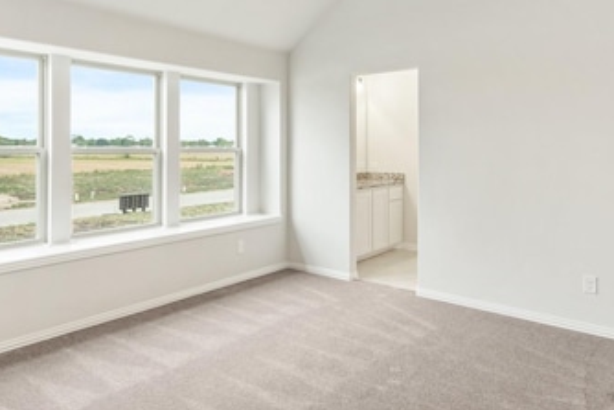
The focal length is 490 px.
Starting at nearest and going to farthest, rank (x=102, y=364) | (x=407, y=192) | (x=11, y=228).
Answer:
(x=102, y=364) < (x=11, y=228) < (x=407, y=192)

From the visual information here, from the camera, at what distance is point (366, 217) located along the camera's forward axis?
5.84 meters

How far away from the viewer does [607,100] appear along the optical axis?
3470 mm

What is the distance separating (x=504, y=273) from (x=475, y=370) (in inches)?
47.2

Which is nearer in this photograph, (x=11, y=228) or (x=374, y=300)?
(x=11, y=228)

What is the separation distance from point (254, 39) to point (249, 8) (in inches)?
20.4

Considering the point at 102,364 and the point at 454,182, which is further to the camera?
the point at 454,182

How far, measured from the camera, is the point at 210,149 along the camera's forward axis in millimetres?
5149

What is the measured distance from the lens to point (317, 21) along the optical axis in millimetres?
4985

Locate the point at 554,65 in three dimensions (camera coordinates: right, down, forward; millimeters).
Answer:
(1883, -1076, 3670)

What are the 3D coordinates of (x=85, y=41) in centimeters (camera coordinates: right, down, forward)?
(-169, -126, 366)

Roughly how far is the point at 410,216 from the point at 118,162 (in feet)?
12.8

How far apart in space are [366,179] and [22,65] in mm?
3921

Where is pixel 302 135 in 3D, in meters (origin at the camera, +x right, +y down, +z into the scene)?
(-0.05, -0.78, 5.31)

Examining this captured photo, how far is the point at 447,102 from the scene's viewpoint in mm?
4233

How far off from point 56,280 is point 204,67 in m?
2.23

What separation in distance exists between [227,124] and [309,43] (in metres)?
1.26

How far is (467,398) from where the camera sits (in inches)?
111

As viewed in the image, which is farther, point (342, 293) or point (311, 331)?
point (342, 293)

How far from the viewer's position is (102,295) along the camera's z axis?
3.95 meters

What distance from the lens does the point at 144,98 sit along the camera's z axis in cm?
453

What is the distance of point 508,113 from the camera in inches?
155

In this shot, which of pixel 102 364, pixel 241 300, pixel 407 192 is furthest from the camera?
pixel 407 192
